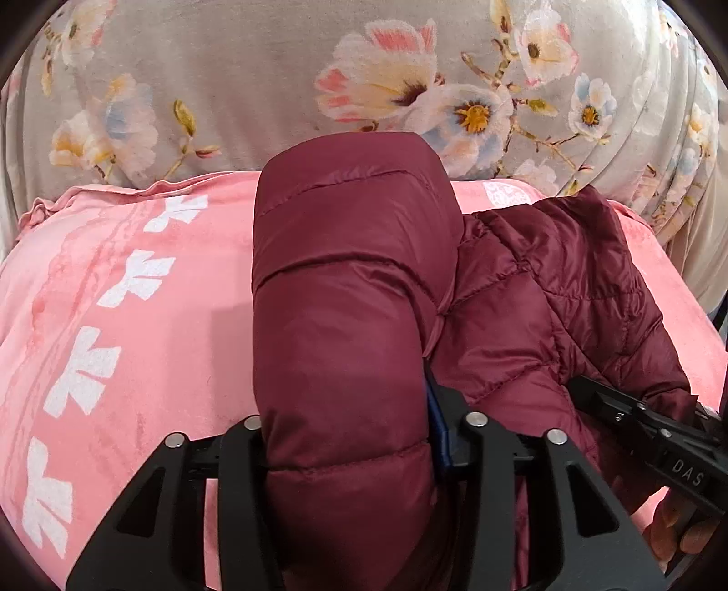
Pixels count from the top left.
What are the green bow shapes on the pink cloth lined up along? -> The bows are white, along its left side.
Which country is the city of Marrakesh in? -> Morocco
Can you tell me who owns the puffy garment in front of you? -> I can't tell who owns it.
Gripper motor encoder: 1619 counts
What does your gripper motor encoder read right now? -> 1619 counts
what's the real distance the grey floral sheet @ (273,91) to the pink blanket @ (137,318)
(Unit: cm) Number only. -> 34.8
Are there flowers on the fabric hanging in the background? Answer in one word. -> Yes
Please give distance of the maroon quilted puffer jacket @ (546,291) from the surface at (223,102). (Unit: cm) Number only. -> 46.2
